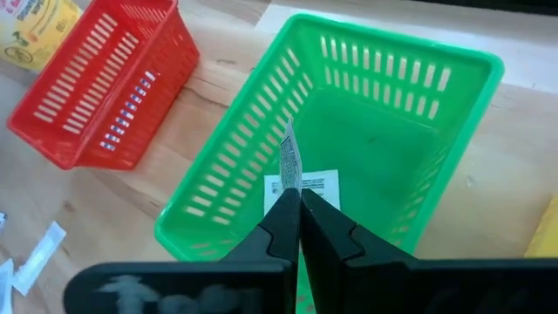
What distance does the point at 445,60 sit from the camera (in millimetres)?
132

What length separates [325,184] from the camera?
0.590 ft

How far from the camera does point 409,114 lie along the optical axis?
17.4 centimetres

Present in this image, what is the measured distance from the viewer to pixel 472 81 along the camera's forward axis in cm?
12.9

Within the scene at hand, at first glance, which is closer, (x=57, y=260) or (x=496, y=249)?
(x=496, y=249)

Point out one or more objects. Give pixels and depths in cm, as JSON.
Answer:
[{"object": "green bin", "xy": [418, 78], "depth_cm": 15.0}]

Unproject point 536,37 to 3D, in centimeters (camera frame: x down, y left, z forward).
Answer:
(-7.2, -15.5, 16.9)

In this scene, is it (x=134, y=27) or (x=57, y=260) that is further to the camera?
(x=134, y=27)

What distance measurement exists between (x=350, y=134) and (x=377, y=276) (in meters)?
0.146

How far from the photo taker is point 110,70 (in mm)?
288

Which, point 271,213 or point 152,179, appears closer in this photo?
point 271,213

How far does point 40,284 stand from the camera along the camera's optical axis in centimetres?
24.1

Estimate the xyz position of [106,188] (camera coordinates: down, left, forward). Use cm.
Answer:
(2.8, 15.4, 25.4)

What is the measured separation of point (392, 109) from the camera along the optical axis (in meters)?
0.180

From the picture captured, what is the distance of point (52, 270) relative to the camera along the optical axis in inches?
9.50

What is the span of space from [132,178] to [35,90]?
0.382 ft

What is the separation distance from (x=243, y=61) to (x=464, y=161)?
18.4cm

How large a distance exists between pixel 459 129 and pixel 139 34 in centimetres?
30.6
